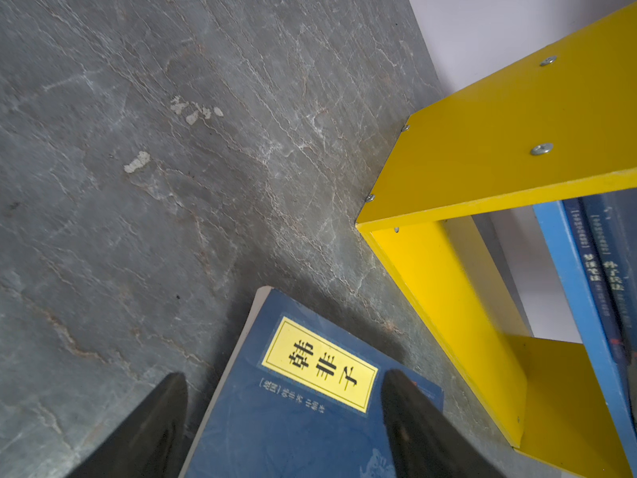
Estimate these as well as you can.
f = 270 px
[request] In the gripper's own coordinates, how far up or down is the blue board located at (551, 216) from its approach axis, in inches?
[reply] 0.9 inches up.
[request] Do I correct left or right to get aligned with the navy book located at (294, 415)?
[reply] Right.
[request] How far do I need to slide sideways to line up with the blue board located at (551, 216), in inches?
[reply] 6.7 inches right.
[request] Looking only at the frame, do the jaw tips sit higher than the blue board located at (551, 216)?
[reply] No.
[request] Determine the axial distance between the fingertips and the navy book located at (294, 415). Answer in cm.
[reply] 4.2 centimeters.
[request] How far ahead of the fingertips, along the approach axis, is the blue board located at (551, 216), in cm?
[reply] 9.1 centimeters.
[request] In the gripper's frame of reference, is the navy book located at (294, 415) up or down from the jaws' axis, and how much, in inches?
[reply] 3.2 inches down.
